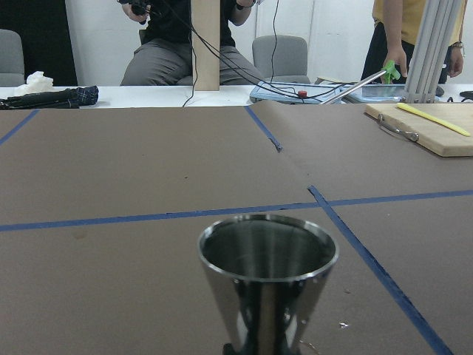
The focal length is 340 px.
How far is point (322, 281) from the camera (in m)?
0.135
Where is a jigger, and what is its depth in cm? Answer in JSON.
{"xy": [268, 262], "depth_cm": 15.7}
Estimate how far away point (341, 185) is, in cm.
41.8
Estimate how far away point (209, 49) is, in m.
1.223
